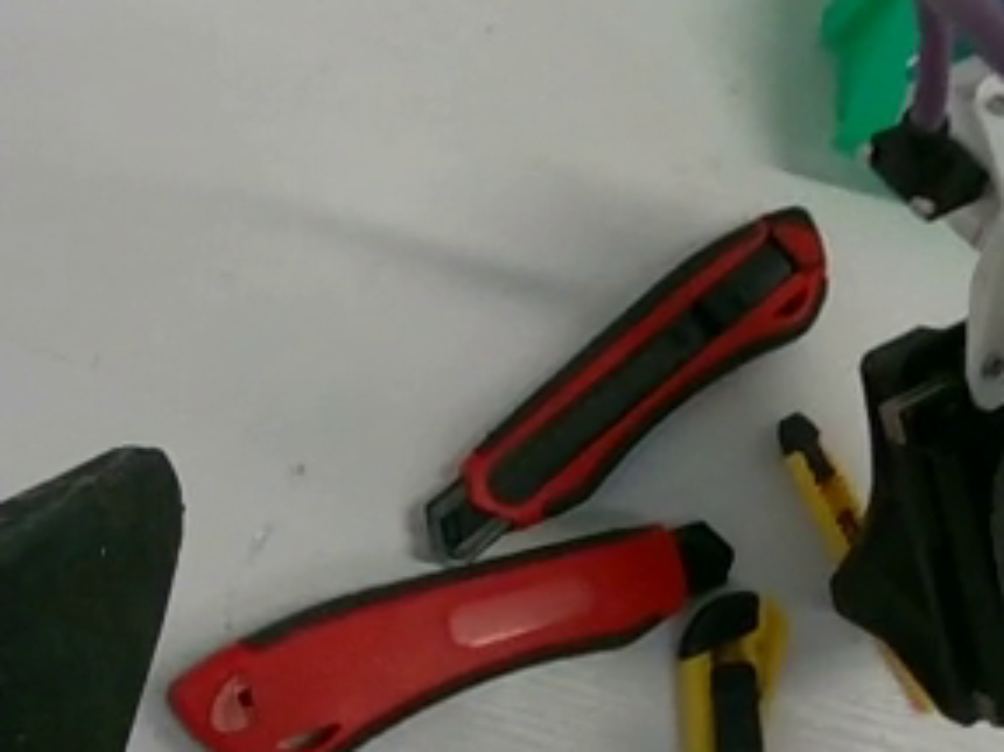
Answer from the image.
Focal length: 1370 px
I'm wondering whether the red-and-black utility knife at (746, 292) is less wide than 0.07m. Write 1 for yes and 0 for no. 1
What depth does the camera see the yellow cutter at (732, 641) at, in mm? 393mm
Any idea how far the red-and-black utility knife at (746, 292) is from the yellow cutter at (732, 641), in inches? 4.0in
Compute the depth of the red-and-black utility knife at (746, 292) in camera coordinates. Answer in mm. 412mm
